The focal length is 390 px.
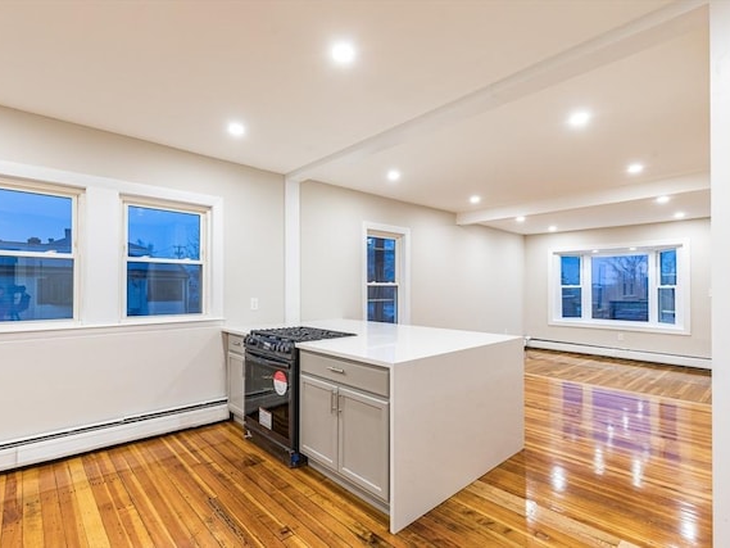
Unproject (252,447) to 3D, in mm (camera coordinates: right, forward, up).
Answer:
(-933, 3208, -1427)

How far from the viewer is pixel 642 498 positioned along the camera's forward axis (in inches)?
98.8

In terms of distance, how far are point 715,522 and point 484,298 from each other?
225 inches

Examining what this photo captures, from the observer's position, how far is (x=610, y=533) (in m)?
2.16

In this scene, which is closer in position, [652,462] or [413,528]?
[413,528]

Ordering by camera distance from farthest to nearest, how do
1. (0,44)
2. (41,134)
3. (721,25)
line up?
1. (41,134)
2. (0,44)
3. (721,25)

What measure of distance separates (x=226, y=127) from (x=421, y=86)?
1596 millimetres

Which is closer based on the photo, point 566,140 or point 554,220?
point 566,140

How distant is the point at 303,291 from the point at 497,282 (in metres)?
4.49

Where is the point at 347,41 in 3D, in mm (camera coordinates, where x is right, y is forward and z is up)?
(-97, 2071, 1224)

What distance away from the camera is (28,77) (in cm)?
236

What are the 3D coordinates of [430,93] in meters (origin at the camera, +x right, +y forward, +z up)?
(0.43, 2.64, 1.21)

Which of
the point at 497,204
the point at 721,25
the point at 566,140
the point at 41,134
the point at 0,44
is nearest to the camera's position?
the point at 721,25

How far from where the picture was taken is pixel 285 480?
8.74 feet

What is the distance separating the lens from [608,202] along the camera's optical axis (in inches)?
200

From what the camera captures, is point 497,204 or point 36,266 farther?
point 497,204

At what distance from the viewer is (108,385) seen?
3.15 m

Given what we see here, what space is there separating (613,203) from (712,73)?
12.5ft

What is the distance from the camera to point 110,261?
3.19 m

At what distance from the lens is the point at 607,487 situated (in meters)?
2.65

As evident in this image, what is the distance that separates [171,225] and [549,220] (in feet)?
18.4

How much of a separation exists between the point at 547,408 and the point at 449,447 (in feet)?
7.74

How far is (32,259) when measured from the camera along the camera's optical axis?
2944 millimetres
